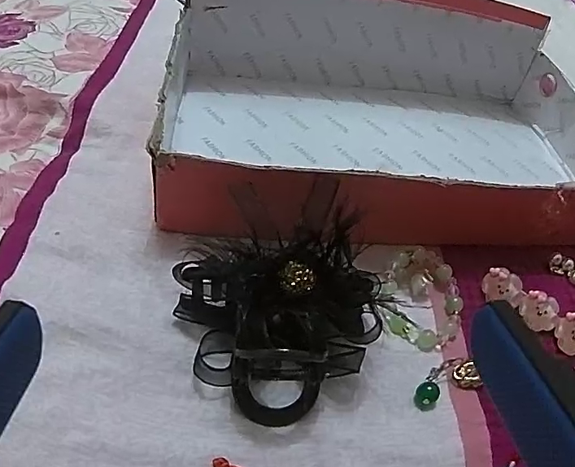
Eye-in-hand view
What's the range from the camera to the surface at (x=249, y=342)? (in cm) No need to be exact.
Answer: 17 cm
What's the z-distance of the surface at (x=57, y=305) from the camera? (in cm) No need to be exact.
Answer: 20 cm
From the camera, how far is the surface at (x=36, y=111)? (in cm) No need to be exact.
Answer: 29 cm
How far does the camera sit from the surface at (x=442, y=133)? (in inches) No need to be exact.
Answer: 13 in
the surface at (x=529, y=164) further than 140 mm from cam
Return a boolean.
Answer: true
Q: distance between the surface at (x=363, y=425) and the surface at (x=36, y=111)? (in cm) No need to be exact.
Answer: 27 cm
